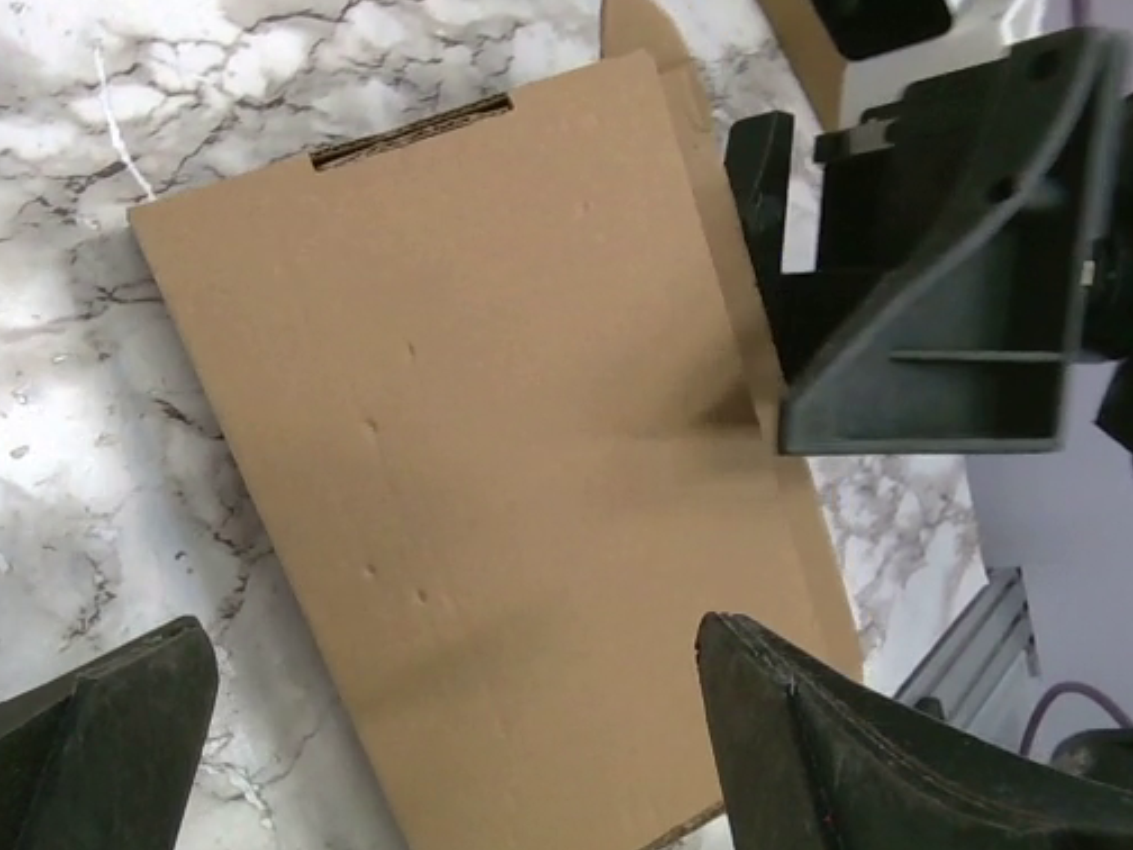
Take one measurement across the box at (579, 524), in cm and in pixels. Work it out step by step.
Actual size ≈ 19.7 cm
Opposite edges: (404, 129), (709, 815)
Size in pixels = √((709 - 404)² + (815 - 129)²) = 751 px
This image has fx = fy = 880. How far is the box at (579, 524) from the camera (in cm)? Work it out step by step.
Depth = focal length × actual size / size in pixels = 880 × 19.7 / 751 = 23.1 cm
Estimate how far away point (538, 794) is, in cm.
23.3
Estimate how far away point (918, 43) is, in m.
0.262
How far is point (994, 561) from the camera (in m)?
0.689
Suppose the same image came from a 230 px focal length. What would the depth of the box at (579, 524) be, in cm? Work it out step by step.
Depth = focal length × actual size / size in pixels = 230 × 19.7 / 751 = 6.0 cm
